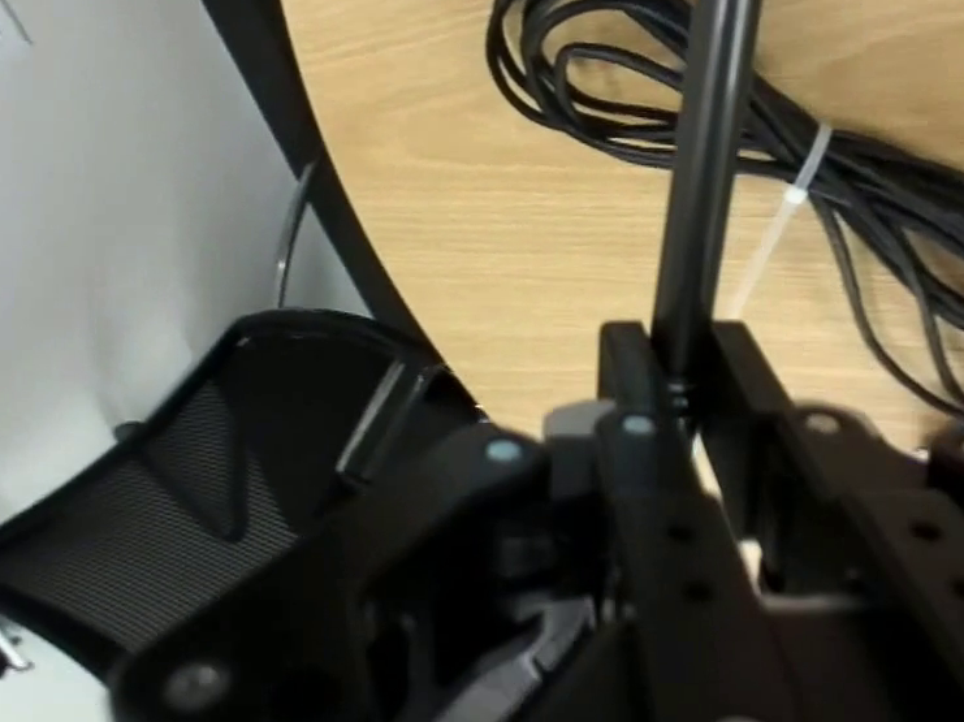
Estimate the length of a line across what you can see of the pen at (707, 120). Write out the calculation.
True span ≈ 1.0 cm
Opposite edges: (679, 116), (742, 126)
Apparent span = √((742 − 679)² + (126 − 116)²) = 64 px
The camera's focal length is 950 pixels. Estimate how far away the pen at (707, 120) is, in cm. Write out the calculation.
Distance from the camera = focal length × true span ÷ apparent span = 950 × 1.0 ÷ 64 = 14.8 cm
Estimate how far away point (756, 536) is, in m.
0.137
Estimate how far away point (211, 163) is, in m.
1.600
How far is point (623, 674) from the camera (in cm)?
8.6
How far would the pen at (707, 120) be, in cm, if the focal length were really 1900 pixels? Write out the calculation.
Distance from the camera = focal length × true span ÷ apparent span = 1900 × 1.0 ÷ 64 = 29.7 cm
